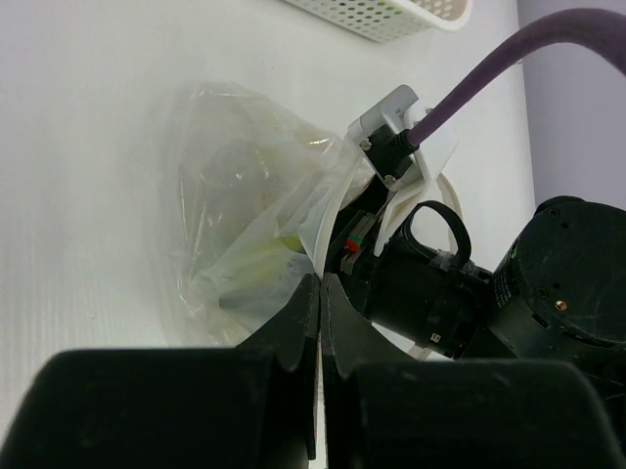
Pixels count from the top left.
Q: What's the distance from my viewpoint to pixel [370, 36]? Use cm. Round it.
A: 40 centimetres
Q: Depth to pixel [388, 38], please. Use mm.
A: 409 millimetres
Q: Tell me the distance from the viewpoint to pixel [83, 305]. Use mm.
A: 234 millimetres
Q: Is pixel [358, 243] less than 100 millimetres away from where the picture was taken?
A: no
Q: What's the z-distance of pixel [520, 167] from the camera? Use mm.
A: 653 millimetres
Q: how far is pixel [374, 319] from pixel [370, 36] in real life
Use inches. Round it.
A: 13 inches
